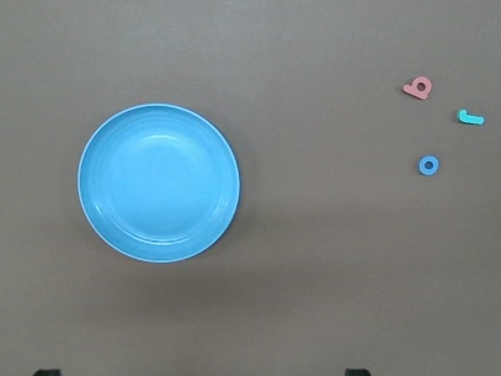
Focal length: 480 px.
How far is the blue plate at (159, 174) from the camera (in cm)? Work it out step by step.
True size ≈ 19.8 cm
Edges: (78, 183), (239, 183)
Apparent size = 239 − 78 = 161 px
Depth = focal length × true size / apparent size = 480 × 19.8 / 161 = 59.0 cm
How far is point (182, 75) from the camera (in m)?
0.582
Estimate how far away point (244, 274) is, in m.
0.637
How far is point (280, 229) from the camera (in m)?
0.626
